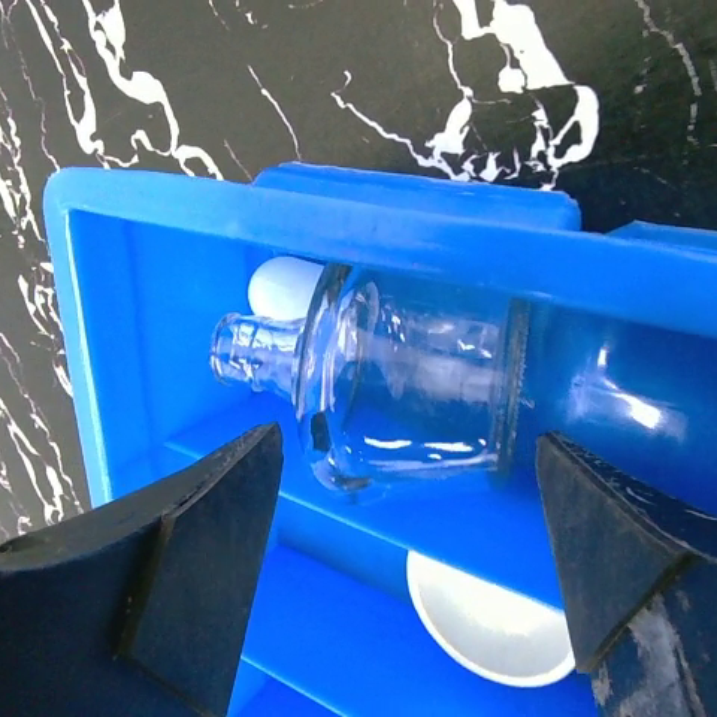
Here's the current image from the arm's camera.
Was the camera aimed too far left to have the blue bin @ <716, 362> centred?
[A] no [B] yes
[B] yes
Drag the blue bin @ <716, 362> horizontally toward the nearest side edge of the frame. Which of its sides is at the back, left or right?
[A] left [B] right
[A] left
